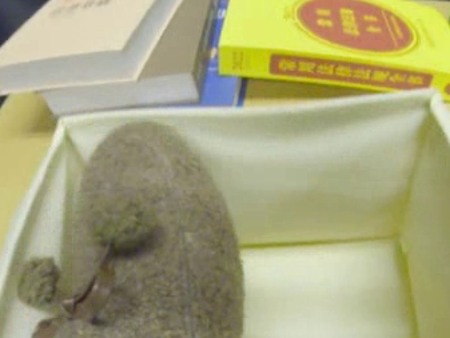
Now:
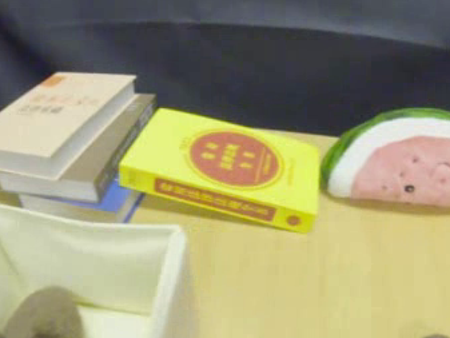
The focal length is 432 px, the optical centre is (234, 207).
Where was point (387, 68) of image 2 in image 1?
out of view
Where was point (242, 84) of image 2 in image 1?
out of view
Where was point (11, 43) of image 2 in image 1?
out of view
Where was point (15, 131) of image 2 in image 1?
[57, 35]
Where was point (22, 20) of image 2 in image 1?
out of view
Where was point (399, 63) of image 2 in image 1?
out of view
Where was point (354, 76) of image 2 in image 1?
out of view
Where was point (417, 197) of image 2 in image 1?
out of view
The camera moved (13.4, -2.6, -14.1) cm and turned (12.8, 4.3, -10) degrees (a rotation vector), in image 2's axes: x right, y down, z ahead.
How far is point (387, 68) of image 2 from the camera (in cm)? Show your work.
Match in image 1: out of view, so can't triangulate
Estimated depth ≈ 78.5 cm
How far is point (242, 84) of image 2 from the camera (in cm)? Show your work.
Match in image 1: out of view, so can't triangulate
Estimated depth ≈ 84.9 cm
